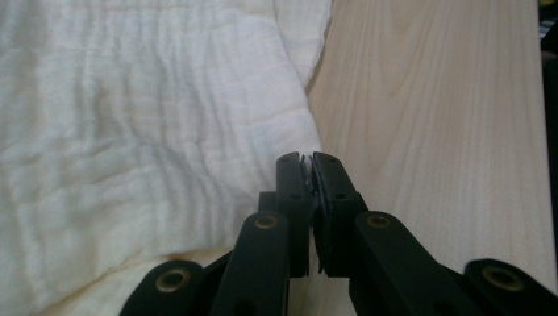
Query: 4 cm: is the surface at (354, 241) farther than that from the camera?
1) Yes
2) No
Result: 1
Query: Distance from camera to the surface at (438, 32): does it exceed 32 cm?
1) Yes
2) No
Result: 2
Query: what depth is the surface at (13, 134) at
1) 10.2 cm
2) 4.7 cm
Result: 1
Query: So how far is the surface at (538, 116) from the surface at (13, 134)?
1) 82.1 cm
2) 159.3 cm
3) 42.4 cm
4) 21.8 cm
Result: 4
Query: At what distance from the camera does the surface at (538, 116) appear?
1) 41.4 cm
2) 23.4 cm
3) 13.2 cm
Result: 3
